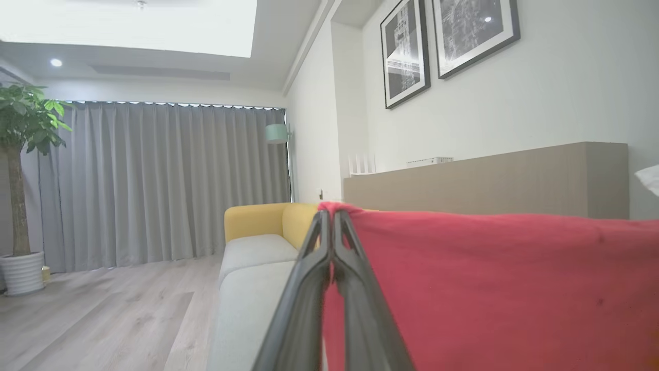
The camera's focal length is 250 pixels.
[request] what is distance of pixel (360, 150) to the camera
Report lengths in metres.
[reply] Estimated at 2.096 metres.
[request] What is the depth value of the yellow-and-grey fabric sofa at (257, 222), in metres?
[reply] The depth is 2.841 metres.
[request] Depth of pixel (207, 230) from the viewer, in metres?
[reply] Around 3.497 metres.
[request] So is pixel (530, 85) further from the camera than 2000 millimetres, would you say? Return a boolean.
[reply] false
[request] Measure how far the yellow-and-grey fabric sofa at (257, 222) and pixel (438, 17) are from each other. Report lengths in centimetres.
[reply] Close to 242.0 centimetres.
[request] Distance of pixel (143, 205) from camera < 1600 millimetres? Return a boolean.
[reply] false
